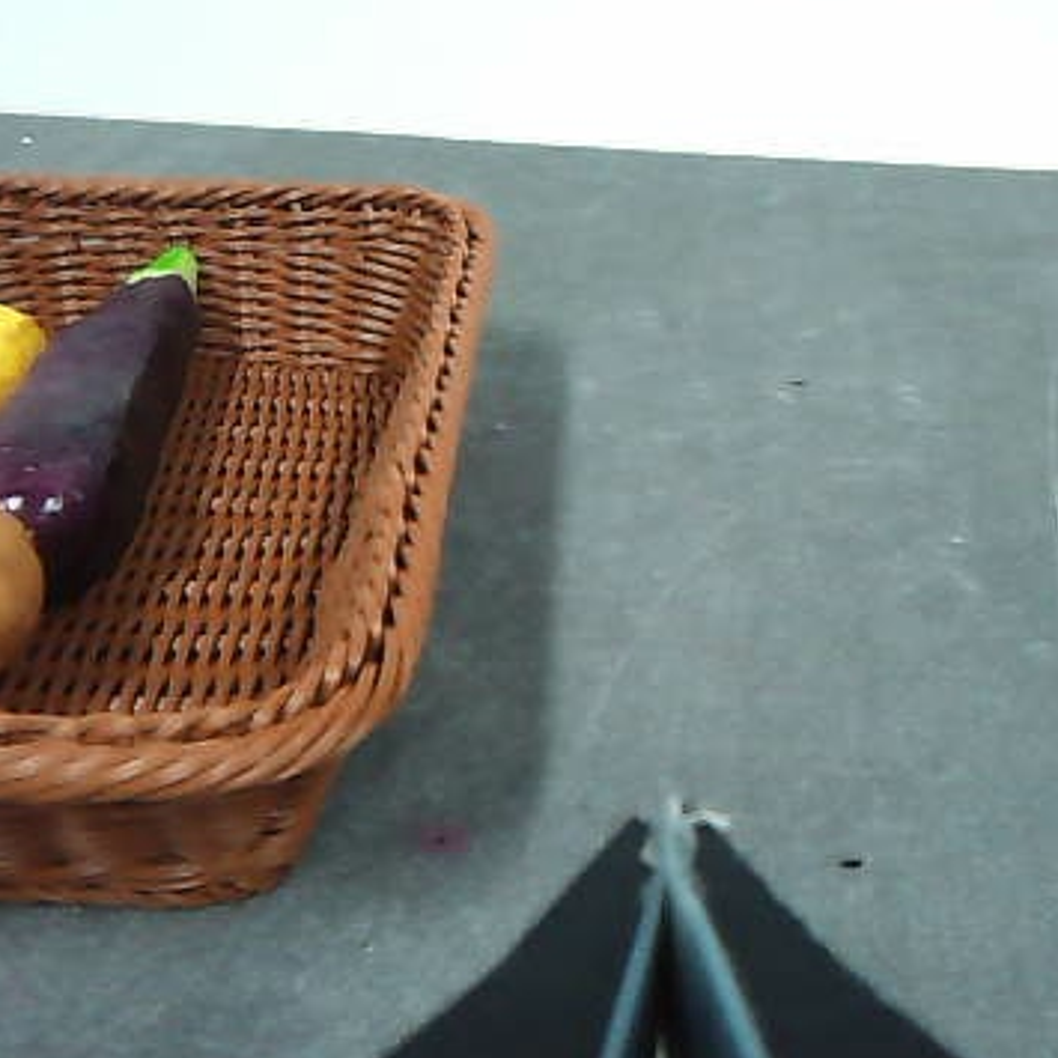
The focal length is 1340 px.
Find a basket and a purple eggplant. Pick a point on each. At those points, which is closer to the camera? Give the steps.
Basket: pixel (153, 761), depth ≈ 21.7 cm
Purple eggplant: pixel (67, 454), depth ≈ 32.0 cm
Comparison: 21.7 < 32.0
Answer: basket
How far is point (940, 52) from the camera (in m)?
0.68
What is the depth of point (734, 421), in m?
0.46
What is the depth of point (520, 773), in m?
0.31
